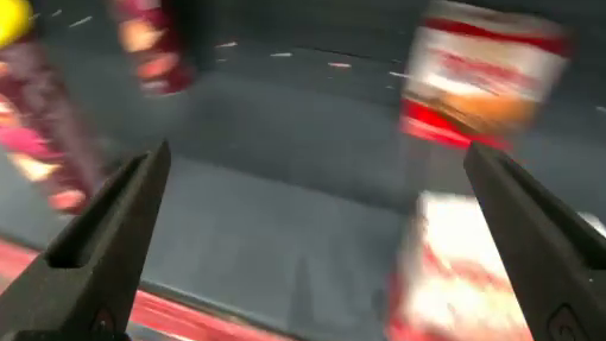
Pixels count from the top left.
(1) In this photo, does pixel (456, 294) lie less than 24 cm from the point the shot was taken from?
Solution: No.
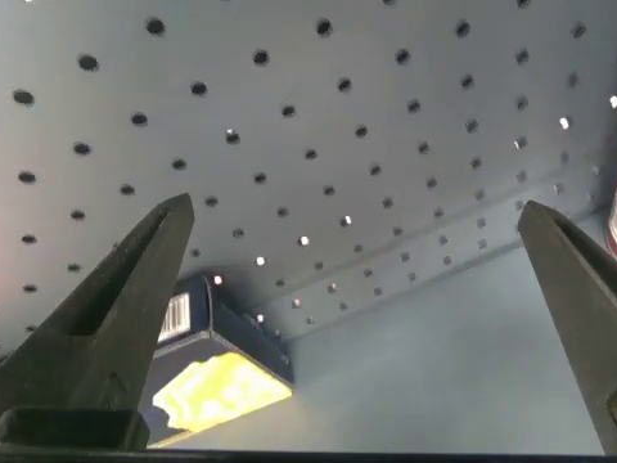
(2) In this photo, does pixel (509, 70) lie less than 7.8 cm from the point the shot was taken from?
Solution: No.
